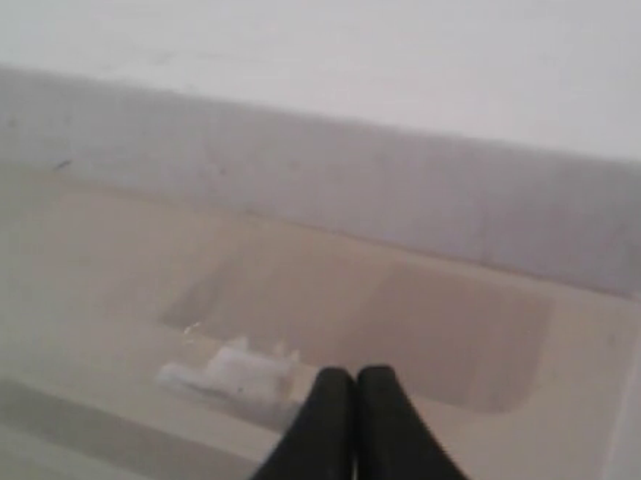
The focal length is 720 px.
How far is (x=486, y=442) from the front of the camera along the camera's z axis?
12.3cm

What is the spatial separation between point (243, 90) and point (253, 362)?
55 millimetres

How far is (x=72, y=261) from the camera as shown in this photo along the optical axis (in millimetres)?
151

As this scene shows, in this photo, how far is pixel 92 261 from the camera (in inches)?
5.83

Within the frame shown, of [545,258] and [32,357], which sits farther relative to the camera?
[32,357]

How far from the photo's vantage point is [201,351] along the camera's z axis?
141 mm

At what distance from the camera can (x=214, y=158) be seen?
103 mm

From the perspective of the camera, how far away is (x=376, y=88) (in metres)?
0.102

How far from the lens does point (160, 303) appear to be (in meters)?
0.145

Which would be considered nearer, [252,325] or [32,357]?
[252,325]

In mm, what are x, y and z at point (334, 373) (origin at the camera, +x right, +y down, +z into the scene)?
(2, 21, 113)

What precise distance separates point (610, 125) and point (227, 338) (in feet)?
0.270

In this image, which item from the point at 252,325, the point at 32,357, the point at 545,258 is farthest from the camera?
the point at 32,357

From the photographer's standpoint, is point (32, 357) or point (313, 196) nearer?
point (313, 196)

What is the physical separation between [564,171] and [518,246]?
1.1 cm

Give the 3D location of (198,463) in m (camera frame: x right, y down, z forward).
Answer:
(-0.027, 0.049, 0.162)

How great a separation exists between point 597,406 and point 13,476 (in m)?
0.144

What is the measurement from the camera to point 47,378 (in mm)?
174

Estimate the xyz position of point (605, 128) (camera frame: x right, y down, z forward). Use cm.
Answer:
(3.5, -1.4, 8.7)

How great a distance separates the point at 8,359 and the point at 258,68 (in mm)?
106

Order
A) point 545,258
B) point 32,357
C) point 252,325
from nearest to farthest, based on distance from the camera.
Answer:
point 545,258 → point 252,325 → point 32,357

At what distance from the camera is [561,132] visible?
0.086 metres

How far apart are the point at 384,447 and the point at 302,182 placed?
0.119 feet
